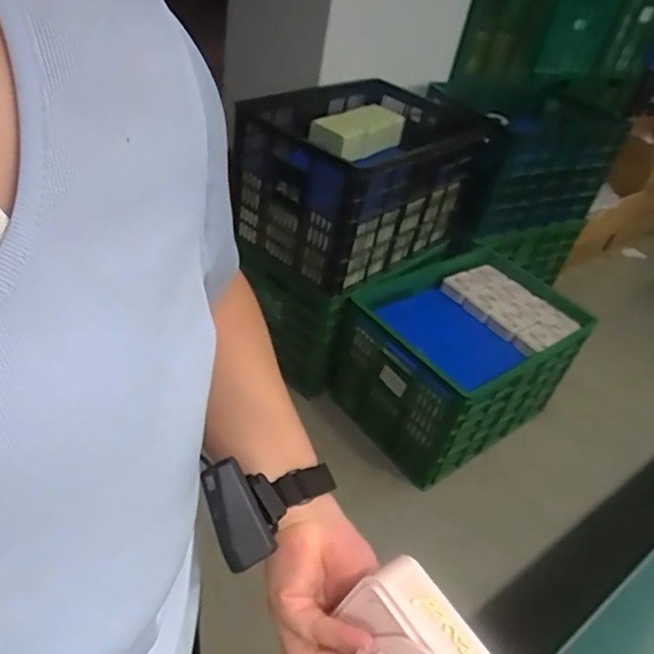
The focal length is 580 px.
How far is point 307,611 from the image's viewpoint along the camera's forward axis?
400 millimetres

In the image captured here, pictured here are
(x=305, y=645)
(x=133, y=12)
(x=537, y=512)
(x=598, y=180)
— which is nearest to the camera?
(x=133, y=12)

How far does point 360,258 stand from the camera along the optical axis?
159.3 cm

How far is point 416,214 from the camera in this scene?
5.515 feet

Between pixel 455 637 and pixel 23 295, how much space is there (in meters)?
0.334

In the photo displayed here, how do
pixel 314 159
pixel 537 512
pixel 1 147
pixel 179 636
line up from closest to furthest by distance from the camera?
pixel 1 147
pixel 179 636
pixel 314 159
pixel 537 512

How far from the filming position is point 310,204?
1.518m

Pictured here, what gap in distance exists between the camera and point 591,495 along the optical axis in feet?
5.687

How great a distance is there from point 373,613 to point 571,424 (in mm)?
1671

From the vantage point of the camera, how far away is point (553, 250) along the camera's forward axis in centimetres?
221.8

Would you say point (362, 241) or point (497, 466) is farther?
point (497, 466)

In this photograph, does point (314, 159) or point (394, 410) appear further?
point (394, 410)

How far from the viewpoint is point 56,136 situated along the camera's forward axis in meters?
0.198

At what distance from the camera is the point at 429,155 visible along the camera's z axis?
5.414ft

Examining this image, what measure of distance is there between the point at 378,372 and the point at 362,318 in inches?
6.42

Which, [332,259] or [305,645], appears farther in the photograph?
[332,259]

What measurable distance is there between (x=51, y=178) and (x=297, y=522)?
304mm

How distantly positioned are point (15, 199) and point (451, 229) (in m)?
1.819

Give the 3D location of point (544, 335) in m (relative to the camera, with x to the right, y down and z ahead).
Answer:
(0.626, 0.024, 1.665)

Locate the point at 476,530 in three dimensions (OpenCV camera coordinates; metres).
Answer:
(0.457, 0.623, 1.767)

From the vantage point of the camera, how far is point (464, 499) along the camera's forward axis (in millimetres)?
1817

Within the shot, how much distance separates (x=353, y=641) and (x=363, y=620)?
0.047ft

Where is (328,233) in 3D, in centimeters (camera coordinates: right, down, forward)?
(0.3, -24.8, 152.8)
